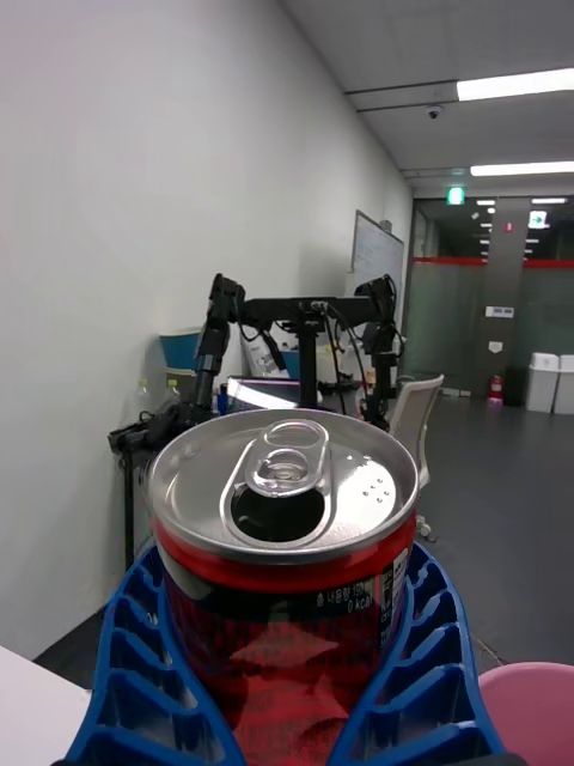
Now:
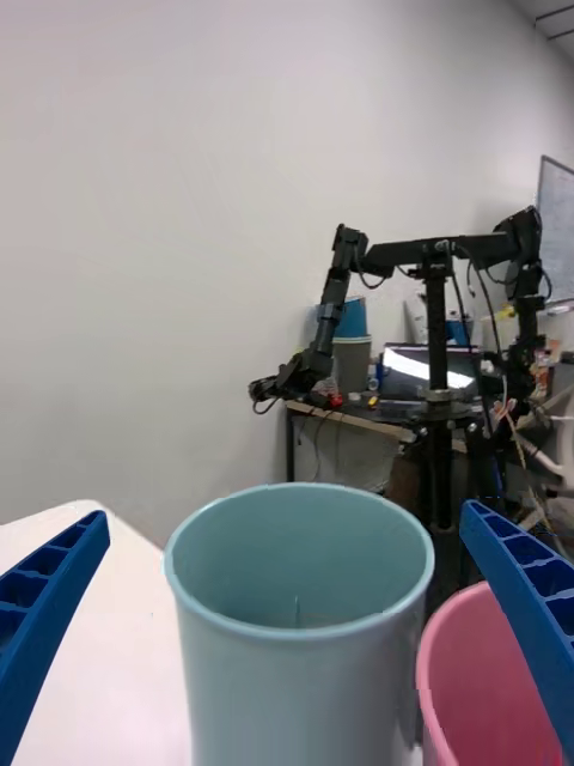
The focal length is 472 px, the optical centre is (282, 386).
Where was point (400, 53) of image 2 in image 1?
[240, 97]
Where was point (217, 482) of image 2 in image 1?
[46, 533]
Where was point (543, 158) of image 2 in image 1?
[357, 213]
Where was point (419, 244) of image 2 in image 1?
[295, 302]
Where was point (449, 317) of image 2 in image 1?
[281, 349]
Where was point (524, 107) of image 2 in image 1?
[340, 164]
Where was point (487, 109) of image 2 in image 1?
[312, 161]
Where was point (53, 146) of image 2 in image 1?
out of view
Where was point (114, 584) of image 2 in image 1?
out of view
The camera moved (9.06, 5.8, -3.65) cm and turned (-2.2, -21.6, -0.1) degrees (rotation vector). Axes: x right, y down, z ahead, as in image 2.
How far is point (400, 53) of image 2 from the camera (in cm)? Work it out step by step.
Same point in image 1: (240, 97)
Lens distortion: too large to triangulate
Depth: about 213.2 cm
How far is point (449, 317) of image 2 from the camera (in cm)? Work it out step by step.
Same point in image 1: (281, 349)
Lens distortion: small
Without the rotation = (281, 349) rotated by (2.2, 21.6, 0.1) degrees = (468, 327)
Shift in x = 468 - 449 = 19 px
Pixels from centre = 468 - 282 = 186 px
Depth = (focal length * move right - pixels from centre * move ahead) / shift = (472 * 9.06 - 186 * (-3.65)) / 19 = (4276.32 - (-678.9)) / 19 = 4955.22 / 19 = 260.8 cm
